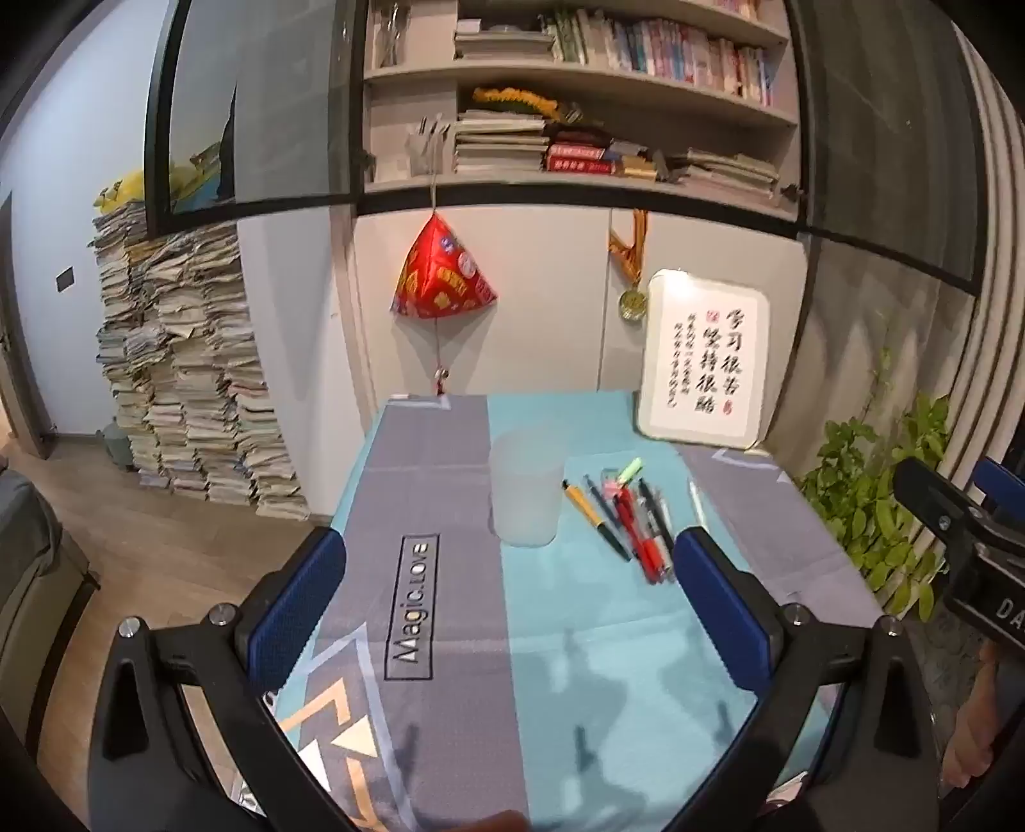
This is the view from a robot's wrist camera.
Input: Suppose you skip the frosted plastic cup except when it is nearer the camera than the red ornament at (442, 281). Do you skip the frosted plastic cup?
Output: No.
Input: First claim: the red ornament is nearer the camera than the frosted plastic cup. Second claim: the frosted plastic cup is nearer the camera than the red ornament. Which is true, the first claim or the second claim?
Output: The second claim.
